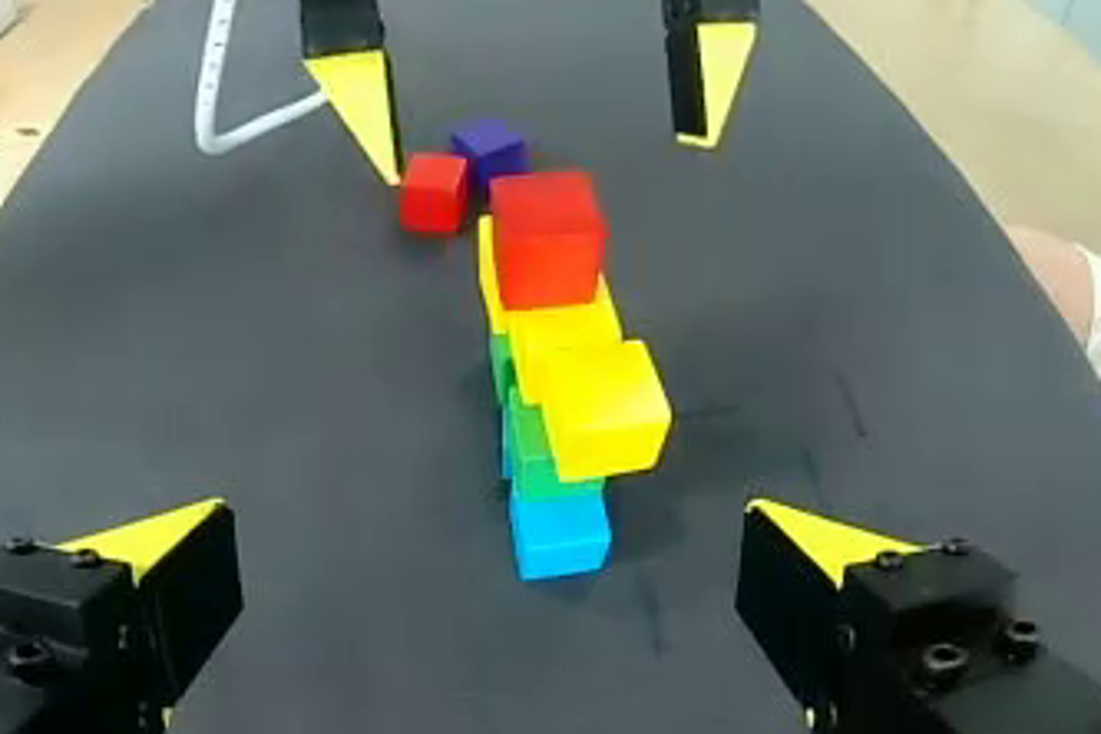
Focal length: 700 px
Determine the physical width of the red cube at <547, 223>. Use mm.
32 millimetres, roughly.

